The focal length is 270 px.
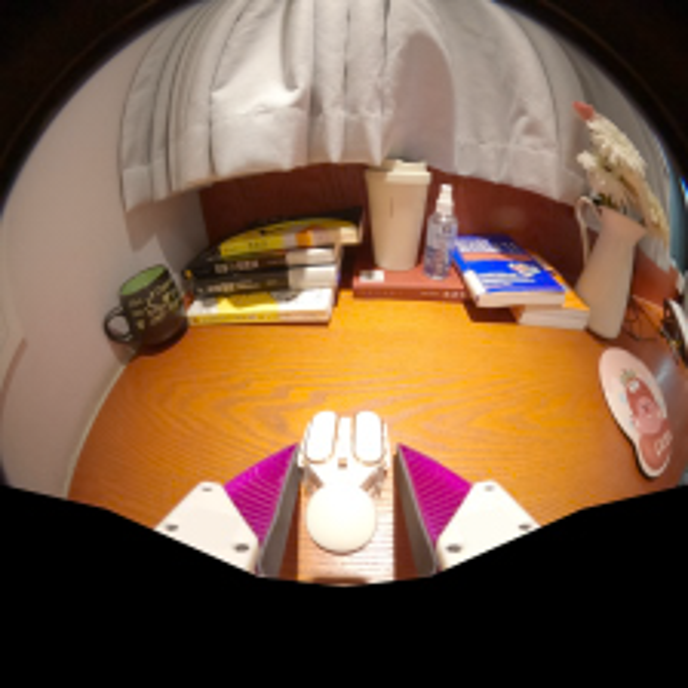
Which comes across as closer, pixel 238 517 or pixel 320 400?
pixel 238 517

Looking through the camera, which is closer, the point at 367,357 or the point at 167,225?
the point at 367,357

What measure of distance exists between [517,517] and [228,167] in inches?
12.97

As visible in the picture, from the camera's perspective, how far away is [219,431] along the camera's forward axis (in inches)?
8.66

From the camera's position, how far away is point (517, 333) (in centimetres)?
30.3

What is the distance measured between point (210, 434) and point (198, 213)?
1.473ft

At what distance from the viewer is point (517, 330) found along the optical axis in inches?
12.11

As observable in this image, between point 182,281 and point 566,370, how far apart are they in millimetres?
565

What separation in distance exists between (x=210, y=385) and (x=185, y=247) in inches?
12.60

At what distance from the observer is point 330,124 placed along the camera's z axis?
0.211 metres

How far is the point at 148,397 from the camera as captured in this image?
9.85 inches

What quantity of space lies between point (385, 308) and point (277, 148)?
239 mm

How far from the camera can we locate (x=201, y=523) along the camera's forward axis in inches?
2.65

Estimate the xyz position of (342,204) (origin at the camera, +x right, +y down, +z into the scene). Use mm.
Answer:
(-4, -251, 442)

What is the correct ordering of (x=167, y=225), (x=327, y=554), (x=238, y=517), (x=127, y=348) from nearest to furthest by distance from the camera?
(x=238, y=517)
(x=327, y=554)
(x=127, y=348)
(x=167, y=225)

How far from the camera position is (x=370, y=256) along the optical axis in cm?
42.5

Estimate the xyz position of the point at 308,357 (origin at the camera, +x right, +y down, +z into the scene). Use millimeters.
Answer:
(-39, 16, 291)

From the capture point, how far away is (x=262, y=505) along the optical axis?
0.090 metres

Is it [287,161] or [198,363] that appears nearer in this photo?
[287,161]

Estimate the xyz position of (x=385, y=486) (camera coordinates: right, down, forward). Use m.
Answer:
(0.030, 0.107, 0.178)

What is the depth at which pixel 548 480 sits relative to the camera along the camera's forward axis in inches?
6.05

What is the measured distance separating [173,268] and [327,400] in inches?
14.84

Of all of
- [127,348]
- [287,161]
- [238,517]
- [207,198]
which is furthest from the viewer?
[207,198]
